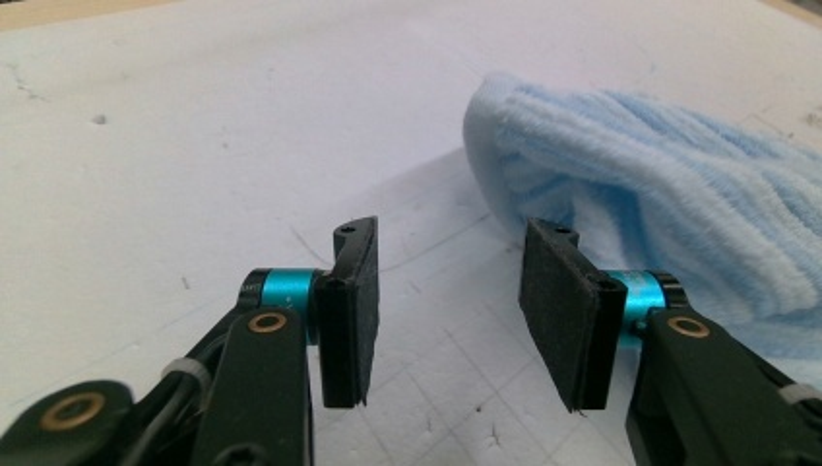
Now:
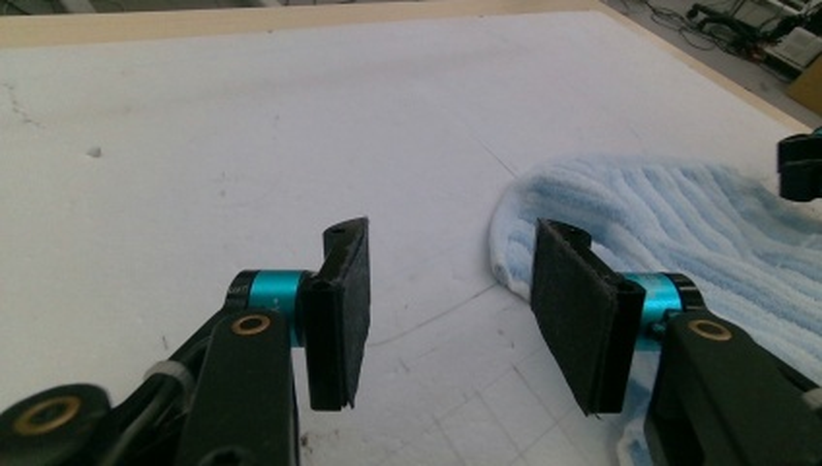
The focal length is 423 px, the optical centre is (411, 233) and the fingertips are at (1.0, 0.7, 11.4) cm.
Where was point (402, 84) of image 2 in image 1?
[394, 25]
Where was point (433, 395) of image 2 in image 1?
[444, 311]
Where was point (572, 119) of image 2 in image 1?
[574, 41]
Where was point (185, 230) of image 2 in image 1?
[193, 181]
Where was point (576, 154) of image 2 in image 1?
[578, 81]
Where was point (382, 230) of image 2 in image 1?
[384, 165]
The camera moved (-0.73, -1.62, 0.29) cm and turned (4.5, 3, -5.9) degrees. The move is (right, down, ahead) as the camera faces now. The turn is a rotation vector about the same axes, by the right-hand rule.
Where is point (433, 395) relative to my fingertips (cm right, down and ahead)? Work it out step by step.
In image 1: (444, 311)
Lens distortion: small
Without the rotation = (444, 311) rotated by (-4.5, -3, 5.9) degrees = (412, 348)
Parallax in y = 348 - 395 = -47 px
Pixels from centre = 348 - 233 = 115 px
Depth = (focal length × move down - pixels from centre × move ahead) / parallax = (423 × (-1.62) - 115 × 0.29) / (-47) = (-685.26 - 33.35) / (-47) = -718.61 / (-47) = 15.3 cm
Right of the camera = (x - centre x) × depth / focal length = (433 - 411) × 15.3 / 423 = 0.8 cm
Down from the camera = (y - centre y) × depth / focal length = (395 - 233) × 15.3 / 423 = 5.9 cm
Offset = (right, down, depth) - fingertips = (0.8, 5.9, 15.3) - (1.0, 0.7, 11.4) = (-0.2, 5.2, 3.9) cm
Is that point where the fingertips would close? no
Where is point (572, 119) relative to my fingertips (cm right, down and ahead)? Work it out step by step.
In image 1: (574, 41)
Lens distortion: small
Without the rotation = (574, 41) rotated by (-4.5, -3, 5.9) degrees = (561, 98)
Parallax in y = 98 - 119 = -21 px
Pixels from centre = 98 - 233 = -135 px
Depth = (focal length × move down - pixels from centre × move ahead) / parallax = (423 × (-1.62) - (-135) × 0.29) / (-21) = (-685.26 - (-39.15)) / (-21) = -646.11 / (-21) = 30.8 cm
Right of the camera ≈ 11.9 cm
Down from the camera ≈ -8.3 cm
Offset = (right, down, depth) - fingertips = (11.9, -8.3, 30.8) - (1.0, 0.7, 11.4) = (10.9, -9.0, 19.4) cm
Is that point where the fingertips would close? no
